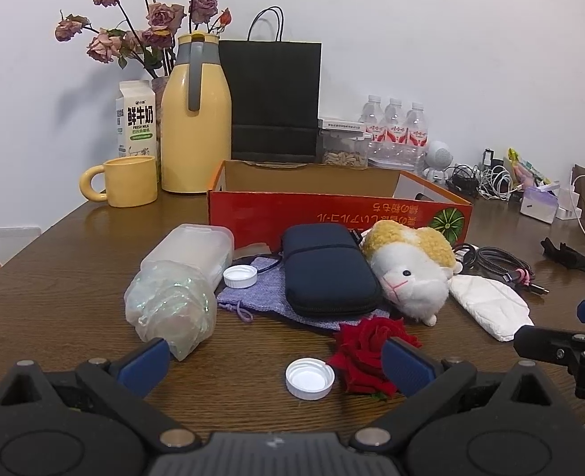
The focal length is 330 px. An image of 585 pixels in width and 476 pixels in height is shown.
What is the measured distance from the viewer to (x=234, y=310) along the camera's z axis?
0.262 m

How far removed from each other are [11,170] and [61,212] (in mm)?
241

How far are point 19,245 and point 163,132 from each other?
0.724 meters

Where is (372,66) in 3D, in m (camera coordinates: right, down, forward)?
(0.214, -0.455, 0.783)

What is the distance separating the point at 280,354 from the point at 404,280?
0.110 metres

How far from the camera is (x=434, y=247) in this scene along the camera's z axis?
1.014 feet

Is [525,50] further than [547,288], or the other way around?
[525,50]

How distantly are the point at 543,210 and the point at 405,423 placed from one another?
85.8cm

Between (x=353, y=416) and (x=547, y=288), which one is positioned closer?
(x=353, y=416)

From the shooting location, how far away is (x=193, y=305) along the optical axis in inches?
7.49

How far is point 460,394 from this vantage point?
7.6cm

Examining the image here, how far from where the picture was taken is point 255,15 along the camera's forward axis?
0.705 m

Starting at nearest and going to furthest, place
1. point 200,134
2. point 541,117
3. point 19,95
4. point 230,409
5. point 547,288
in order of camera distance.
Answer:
point 230,409 → point 547,288 → point 200,134 → point 19,95 → point 541,117

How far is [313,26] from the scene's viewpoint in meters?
0.730

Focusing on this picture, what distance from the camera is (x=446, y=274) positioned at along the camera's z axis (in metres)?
0.256

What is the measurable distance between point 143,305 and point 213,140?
46.2 centimetres

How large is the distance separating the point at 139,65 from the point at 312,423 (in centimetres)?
87.6

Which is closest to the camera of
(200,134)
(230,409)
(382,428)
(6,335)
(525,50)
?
(382,428)

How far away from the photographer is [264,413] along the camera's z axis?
0.561 ft

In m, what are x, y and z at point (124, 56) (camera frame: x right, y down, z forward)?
(-0.346, -0.389, 0.562)

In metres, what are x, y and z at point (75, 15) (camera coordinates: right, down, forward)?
(-0.583, -0.632, 0.619)

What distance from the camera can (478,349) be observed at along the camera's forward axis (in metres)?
0.231
